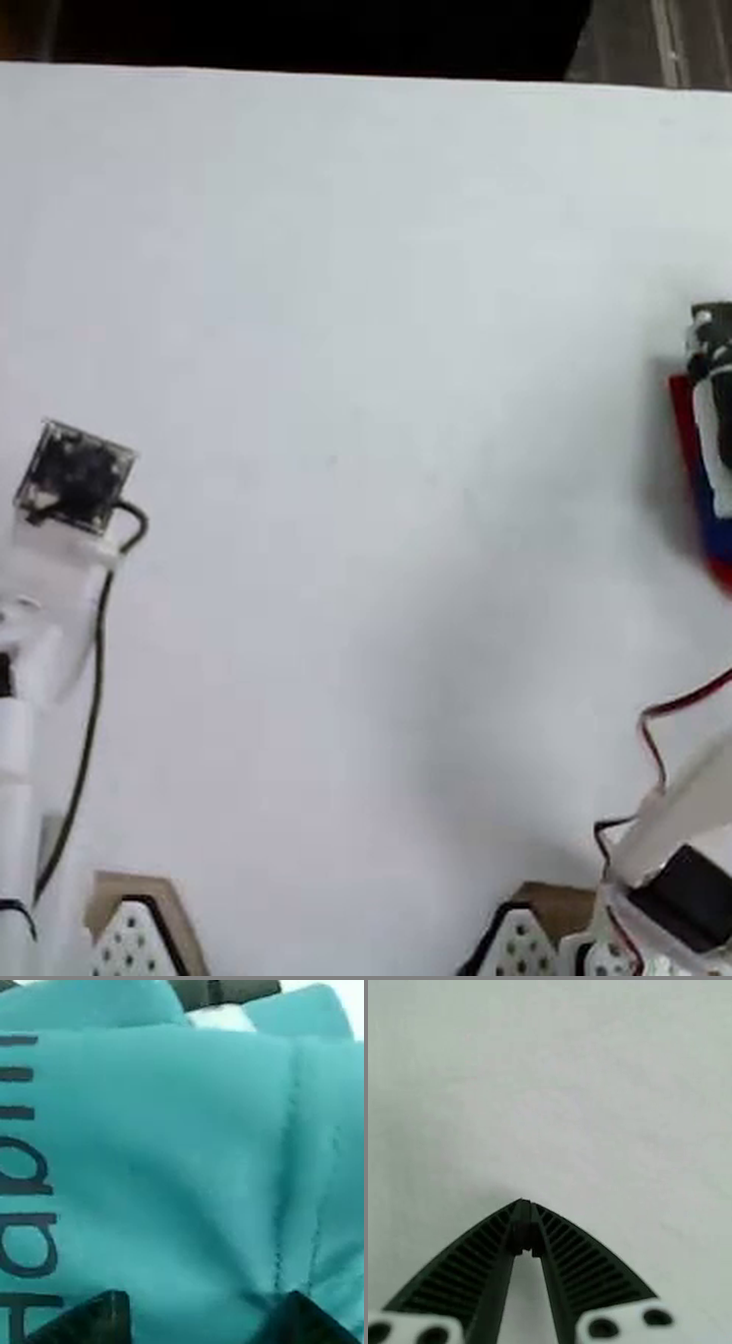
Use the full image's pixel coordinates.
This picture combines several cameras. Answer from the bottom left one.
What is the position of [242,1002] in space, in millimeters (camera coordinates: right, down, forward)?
(17, -44, 191)

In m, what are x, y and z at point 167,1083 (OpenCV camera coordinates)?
(-0.003, -0.016, 0.135)

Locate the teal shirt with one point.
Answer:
[50,1130]

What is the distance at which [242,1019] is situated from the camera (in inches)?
7.11

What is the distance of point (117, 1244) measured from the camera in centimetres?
13.9

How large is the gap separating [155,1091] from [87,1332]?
0.163 ft

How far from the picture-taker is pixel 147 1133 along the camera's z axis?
135 millimetres

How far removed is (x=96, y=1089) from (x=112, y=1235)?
30 mm

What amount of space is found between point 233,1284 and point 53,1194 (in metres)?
0.04

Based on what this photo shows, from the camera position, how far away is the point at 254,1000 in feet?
0.62

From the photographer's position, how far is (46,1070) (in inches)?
5.34

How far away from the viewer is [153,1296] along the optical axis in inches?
5.41

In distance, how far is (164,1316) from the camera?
138 mm

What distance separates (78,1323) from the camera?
0.394ft

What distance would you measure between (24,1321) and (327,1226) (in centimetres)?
6.7
